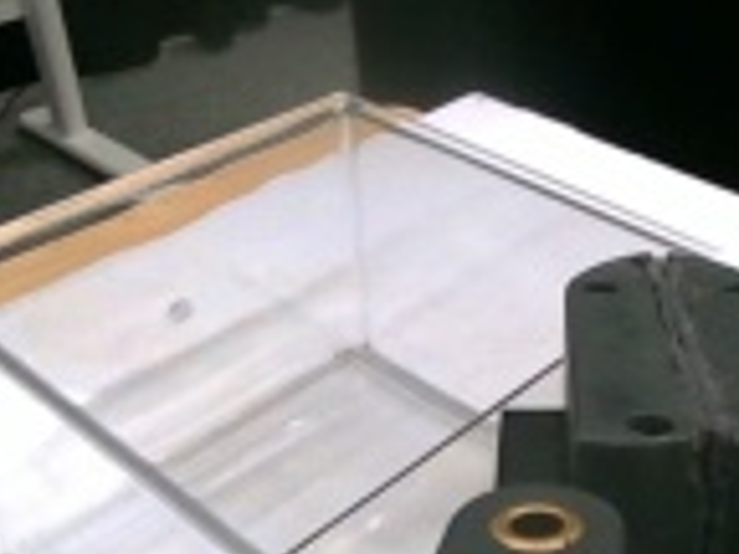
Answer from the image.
**Question:** closer to camera: the spot at pixel x=207, y=197 or the spot at pixel x=115, y=64?
**Answer:** The spot at pixel x=207, y=197

**Question:** How far does the camera sit from the spot at pixel x=248, y=182 (inches)?
**Answer:** 14.8 inches

**Question:** The spot at pixel x=28, y=58 — depth (inches)?
**Answer:** 86.7 inches

**Question:** What's the range from the camera to the spot at pixel x=207, y=48 (inches)?
**Answer:** 96.1 inches

**Question:** If I'm looking through this camera, how far away is the spot at pixel x=151, y=238 (inches)?
**Answer:** 14.2 inches

**Question:** Distance between the spot at pixel x=115, y=64 and the spot at pixel x=207, y=48 please
Give it in inches.
**Answer:** 7.9 inches

